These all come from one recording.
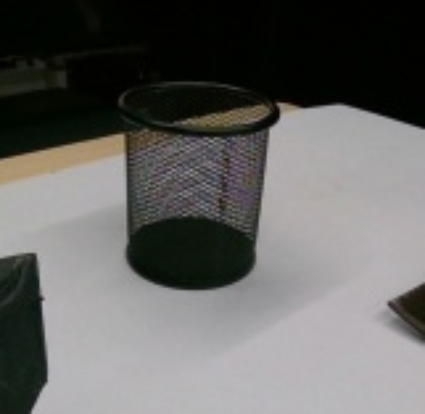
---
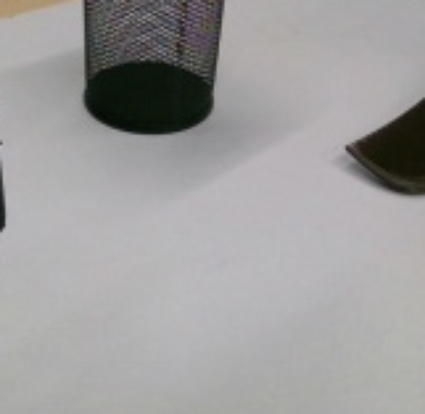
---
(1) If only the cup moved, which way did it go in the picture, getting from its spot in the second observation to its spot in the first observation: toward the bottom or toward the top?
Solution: toward the bottom
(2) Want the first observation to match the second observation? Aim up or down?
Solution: down
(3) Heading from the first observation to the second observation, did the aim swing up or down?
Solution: down
